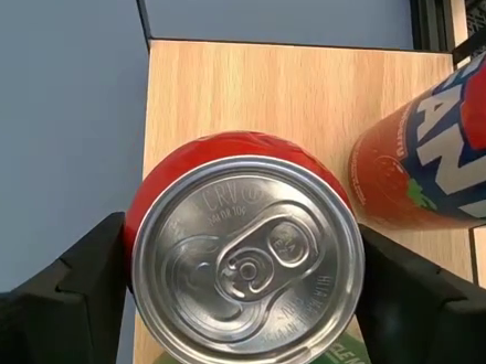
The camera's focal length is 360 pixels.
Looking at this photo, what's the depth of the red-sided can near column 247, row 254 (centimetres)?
8.6 cm
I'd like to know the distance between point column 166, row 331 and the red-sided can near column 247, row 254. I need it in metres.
0.026 m
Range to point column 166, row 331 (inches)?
3.3 in
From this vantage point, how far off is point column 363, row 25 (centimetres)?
29.6 cm
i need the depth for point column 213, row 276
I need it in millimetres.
85 mm
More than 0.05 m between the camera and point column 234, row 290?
Yes
